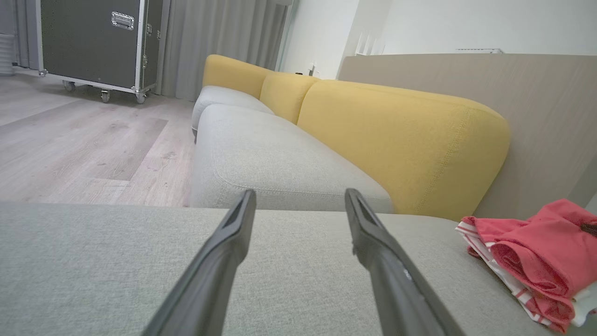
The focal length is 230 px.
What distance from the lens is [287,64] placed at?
2.89 metres

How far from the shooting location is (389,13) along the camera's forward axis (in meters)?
1.68

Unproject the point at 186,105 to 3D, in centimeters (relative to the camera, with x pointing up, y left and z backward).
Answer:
(88.6, 136.2, -276.6)

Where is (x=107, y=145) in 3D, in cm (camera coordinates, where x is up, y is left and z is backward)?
(17.3, 103.5, -120.6)

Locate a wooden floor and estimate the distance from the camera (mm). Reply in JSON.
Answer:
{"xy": [70, 139], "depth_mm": 1149}

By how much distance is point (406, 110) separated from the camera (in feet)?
2.54

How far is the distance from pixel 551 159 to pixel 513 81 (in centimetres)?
29.4

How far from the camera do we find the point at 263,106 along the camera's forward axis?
6.121 feet

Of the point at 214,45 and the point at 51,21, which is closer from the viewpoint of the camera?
the point at 51,21

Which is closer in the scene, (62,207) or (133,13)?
(62,207)

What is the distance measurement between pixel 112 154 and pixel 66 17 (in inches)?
56.81

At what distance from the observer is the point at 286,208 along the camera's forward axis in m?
0.52

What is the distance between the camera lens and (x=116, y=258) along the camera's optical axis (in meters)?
0.19

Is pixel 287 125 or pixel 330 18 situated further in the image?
pixel 330 18

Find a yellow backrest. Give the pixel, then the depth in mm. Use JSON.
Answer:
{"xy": [396, 135], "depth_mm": 783}

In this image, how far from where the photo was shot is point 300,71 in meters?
2.44

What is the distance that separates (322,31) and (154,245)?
2335 mm

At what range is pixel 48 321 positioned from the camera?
133 mm

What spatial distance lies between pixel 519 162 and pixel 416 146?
348 millimetres
